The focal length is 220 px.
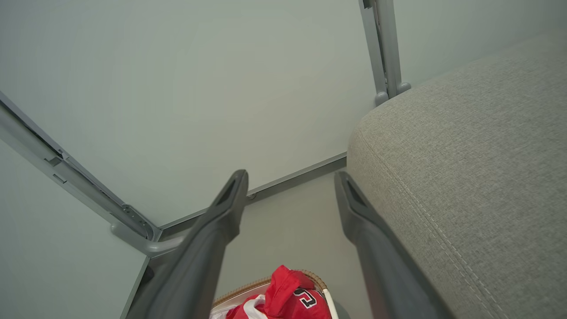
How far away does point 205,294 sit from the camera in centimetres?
6.2

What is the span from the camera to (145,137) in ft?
2.160

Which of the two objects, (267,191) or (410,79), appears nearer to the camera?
(410,79)

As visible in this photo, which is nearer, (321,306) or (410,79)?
(321,306)

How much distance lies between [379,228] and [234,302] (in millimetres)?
478

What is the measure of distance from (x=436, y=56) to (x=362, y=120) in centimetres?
40.4

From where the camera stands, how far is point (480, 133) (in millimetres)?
234

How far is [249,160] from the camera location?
2.421 feet

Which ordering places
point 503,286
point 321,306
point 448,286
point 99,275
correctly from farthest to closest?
point 99,275 → point 321,306 → point 448,286 → point 503,286

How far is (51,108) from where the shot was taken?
1.882 feet

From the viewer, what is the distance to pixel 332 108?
66.0 centimetres

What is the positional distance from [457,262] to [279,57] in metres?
0.556

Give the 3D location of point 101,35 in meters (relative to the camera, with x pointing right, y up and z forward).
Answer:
(-0.435, 0.297, 0.498)

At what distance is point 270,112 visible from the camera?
653mm

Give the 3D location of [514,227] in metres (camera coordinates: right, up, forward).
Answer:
(0.184, -0.055, 0.163)

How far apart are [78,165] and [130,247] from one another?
31.7 cm

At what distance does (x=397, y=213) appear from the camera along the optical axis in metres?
0.260

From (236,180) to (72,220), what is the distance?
752mm

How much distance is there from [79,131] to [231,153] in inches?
17.68

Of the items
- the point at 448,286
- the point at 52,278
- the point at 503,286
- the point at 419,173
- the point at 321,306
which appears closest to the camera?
the point at 503,286

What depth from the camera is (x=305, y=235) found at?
25.70 inches

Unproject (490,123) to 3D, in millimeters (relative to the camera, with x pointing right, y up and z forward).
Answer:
(236, 41, 237)

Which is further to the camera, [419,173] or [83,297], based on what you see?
[83,297]
